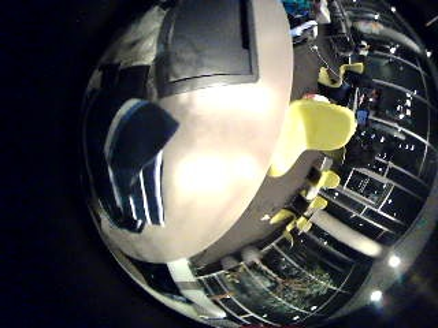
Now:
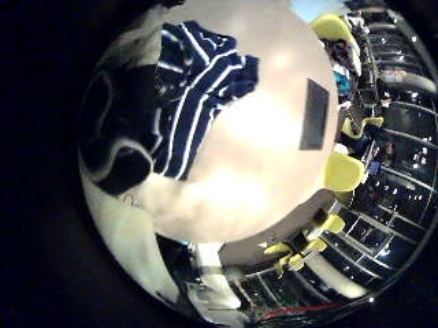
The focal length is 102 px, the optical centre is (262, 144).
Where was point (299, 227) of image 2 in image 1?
[295, 190]
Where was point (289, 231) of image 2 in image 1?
[286, 197]
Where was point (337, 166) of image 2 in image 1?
[319, 120]
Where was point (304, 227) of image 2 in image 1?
[301, 188]
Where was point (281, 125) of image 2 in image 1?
out of view
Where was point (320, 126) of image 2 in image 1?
[232, 28]
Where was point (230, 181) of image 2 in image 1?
out of view
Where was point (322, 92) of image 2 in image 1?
out of view
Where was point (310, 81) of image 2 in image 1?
out of view
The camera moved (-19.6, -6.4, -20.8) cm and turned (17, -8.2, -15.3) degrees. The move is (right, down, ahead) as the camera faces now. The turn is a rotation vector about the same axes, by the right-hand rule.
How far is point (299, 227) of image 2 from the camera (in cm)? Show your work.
In image 1: (295, 190)
Lens distortion: too large to triangulate
Estimated depth ≈ 199.7 cm
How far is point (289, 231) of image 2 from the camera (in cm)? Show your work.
In image 1: (286, 197)
Lens distortion: too large to triangulate
Estimated depth ≈ 185.1 cm
